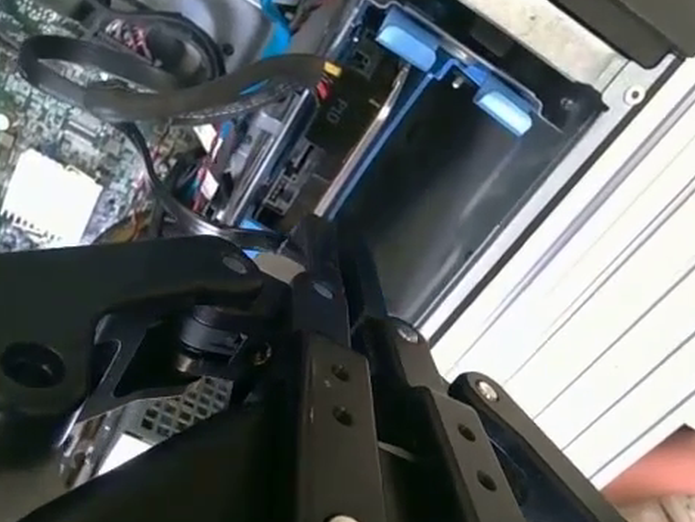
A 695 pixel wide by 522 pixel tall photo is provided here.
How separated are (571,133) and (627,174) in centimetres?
19.5

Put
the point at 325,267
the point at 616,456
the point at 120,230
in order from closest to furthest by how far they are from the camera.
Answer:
1. the point at 325,267
2. the point at 120,230
3. the point at 616,456

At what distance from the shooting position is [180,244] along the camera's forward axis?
4.21 inches

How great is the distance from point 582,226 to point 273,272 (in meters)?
0.272

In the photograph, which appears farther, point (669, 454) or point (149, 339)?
point (669, 454)

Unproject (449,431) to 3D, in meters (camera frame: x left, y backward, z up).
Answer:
(-0.016, -0.092, -0.027)

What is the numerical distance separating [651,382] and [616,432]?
0.049 metres

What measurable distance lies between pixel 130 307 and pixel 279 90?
0.100 m

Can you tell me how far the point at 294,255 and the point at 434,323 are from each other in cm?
6.9

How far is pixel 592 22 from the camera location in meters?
0.143

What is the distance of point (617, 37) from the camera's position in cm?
14.5

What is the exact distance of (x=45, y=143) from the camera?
1.001 feet

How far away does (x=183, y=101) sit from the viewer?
173 mm

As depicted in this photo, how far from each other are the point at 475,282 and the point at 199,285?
10.4 centimetres

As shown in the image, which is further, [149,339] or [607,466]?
[607,466]

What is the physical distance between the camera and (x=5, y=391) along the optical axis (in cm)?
6.3

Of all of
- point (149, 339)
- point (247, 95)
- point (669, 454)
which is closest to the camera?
point (149, 339)

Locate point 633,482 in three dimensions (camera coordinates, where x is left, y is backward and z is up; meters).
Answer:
(-0.289, -0.600, -0.225)

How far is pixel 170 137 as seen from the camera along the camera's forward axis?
30.5 cm

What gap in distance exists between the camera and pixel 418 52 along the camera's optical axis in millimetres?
154

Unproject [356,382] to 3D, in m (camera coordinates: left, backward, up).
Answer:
(-0.001, -0.094, -0.020)

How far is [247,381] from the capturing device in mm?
110
